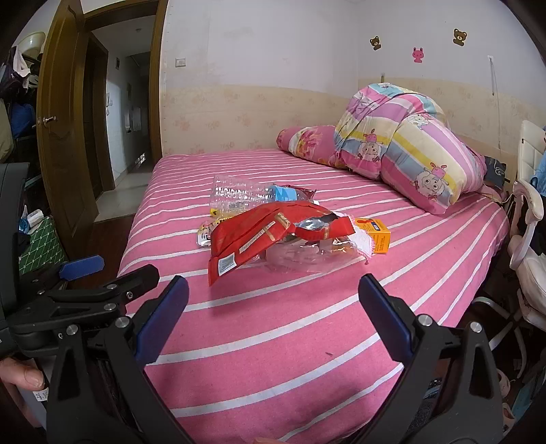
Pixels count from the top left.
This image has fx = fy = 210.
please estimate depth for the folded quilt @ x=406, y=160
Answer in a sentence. In this image, the depth of the folded quilt @ x=406, y=160 is roughly 59.1 cm.
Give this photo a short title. Gripper facing a cluttered bed
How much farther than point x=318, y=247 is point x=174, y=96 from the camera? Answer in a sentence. Point x=174, y=96 sits deeper in the scene than point x=318, y=247, by 106.6 cm.
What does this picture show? A black gripper is held in front of a bed with a pink and white striped sheet, a small pile of mixed items and a bundled pastel quilt.
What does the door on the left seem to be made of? Brown wood
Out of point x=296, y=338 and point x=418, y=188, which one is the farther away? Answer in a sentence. Of point x=296, y=338 and point x=418, y=188, the one with the larger depth is point x=418, y=188.
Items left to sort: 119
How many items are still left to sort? There are 119 items left to sort.
